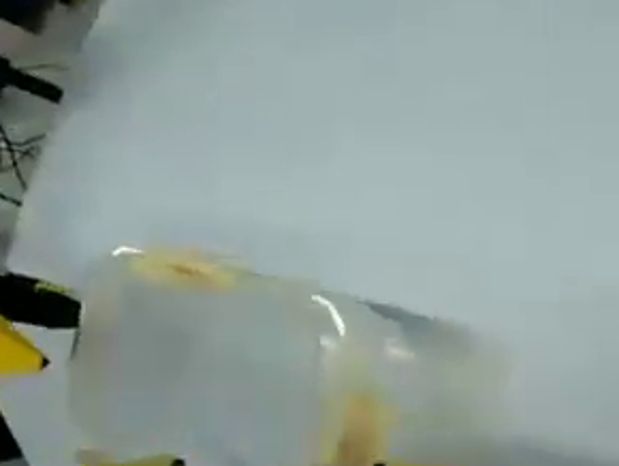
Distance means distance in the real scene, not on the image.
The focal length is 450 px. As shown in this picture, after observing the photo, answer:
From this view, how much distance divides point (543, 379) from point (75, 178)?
0.537m

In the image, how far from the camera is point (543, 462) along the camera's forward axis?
141mm

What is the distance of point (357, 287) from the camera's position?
8.58 inches

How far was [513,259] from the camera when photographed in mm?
175

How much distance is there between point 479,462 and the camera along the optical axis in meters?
0.156

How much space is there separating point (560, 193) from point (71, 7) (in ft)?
19.564

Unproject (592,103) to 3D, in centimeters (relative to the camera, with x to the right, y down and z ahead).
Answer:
(12.7, -5.9, 16.7)

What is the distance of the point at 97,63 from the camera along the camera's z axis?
0.606 meters

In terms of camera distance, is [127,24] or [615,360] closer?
[615,360]

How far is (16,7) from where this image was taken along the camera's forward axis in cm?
445.9

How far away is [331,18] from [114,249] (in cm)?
27.2

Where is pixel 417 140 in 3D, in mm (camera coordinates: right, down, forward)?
(55, -47, 220)

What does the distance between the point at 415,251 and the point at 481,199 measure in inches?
1.53

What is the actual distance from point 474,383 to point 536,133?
11.2cm

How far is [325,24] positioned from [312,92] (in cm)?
5.8

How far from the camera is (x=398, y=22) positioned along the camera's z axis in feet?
0.820

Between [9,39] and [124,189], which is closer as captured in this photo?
[124,189]

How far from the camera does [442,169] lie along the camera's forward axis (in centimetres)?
20.7

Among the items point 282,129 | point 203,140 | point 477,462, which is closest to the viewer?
point 477,462

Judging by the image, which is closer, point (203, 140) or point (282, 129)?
point (282, 129)

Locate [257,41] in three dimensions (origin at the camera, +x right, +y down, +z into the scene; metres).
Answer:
(-0.039, -0.153, 0.336)

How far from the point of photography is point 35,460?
39.9 cm

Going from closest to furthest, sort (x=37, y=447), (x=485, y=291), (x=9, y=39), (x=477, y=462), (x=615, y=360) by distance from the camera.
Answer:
(x=615, y=360) < (x=477, y=462) < (x=485, y=291) < (x=37, y=447) < (x=9, y=39)
